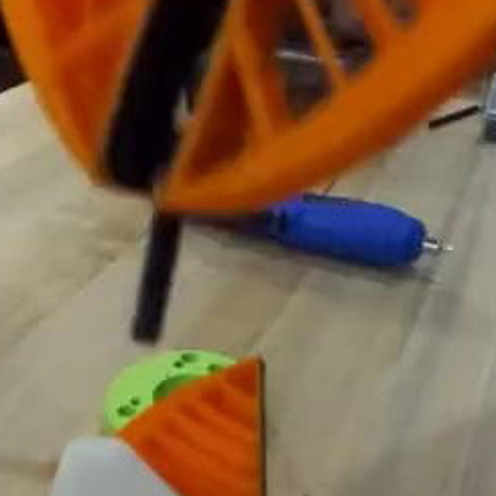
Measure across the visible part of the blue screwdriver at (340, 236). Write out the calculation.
Physical size ≈ 4.7 cm
Edges: (336, 260), (347, 198)
Size in pixels = √((347 − 336)² + (260 − 198)²) = 63 px
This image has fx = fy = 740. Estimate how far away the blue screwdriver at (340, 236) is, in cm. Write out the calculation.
Distance = focal length × physical size / size in pixels = 740 × 4.7 / 63 = 55.2 cm
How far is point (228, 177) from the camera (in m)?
0.086
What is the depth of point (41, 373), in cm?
44.7
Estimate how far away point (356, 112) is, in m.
0.081
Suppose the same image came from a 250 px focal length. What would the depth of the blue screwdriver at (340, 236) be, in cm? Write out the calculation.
Distance = focal length × physical size / size in pixels = 250 × 4.7 / 63 = 18.7 cm
